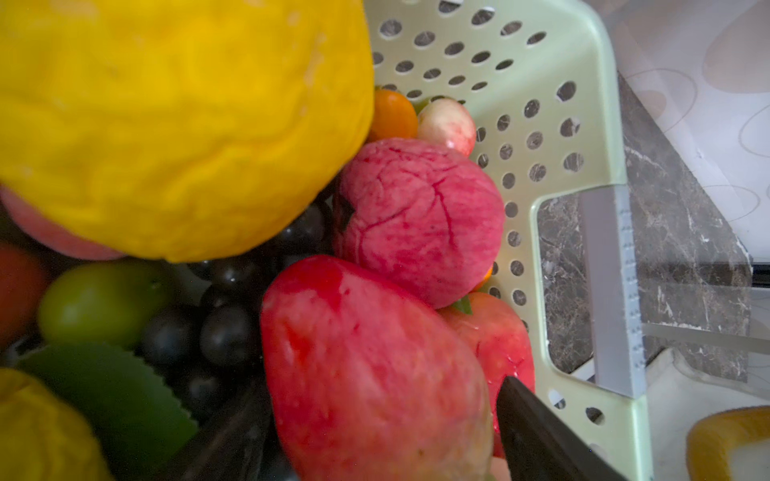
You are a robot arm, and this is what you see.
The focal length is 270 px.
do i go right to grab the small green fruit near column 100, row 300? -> no
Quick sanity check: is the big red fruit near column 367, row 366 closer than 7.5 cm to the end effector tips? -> yes
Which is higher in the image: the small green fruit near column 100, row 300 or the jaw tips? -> the small green fruit near column 100, row 300
